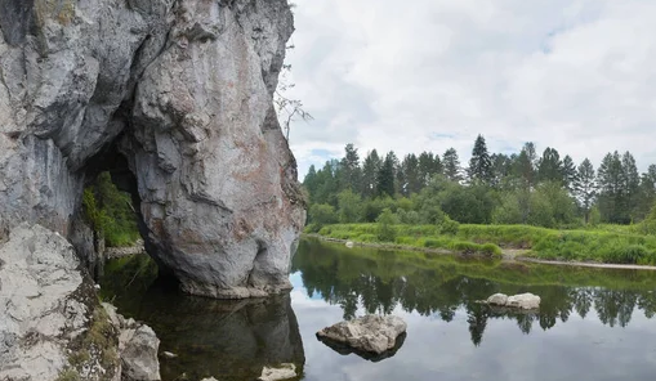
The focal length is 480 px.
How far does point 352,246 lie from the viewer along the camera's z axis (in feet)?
197

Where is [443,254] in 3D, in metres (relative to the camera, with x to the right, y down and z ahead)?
(11.95, 6.57, 48.78)

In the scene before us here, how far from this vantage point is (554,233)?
148ft

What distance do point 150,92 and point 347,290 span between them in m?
14.4

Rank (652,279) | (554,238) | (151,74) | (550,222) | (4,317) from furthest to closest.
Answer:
1. (550,222)
2. (554,238)
3. (652,279)
4. (151,74)
5. (4,317)

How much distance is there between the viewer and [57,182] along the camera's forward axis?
13.3 metres

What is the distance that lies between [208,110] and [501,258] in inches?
1367

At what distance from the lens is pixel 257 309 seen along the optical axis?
19.5 metres

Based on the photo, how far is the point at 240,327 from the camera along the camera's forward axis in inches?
650

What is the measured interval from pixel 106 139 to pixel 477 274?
25.2m

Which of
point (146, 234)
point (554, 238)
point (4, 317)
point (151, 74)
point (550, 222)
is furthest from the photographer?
point (550, 222)

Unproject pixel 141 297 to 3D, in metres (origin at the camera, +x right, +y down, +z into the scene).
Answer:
(-7.97, 4.60, 20.40)

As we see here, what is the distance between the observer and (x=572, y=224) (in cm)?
5740

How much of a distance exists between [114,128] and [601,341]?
20.0 meters

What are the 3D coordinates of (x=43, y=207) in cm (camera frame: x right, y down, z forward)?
(-672, 41, 1138)

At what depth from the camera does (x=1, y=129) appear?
9473 millimetres

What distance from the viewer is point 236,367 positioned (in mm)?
12386

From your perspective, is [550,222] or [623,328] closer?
[623,328]

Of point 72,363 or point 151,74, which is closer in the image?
point 72,363

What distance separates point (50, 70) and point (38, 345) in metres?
6.09

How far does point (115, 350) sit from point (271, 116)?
15.7 m

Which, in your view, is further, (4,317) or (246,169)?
(246,169)

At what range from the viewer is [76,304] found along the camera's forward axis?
27.9 feet
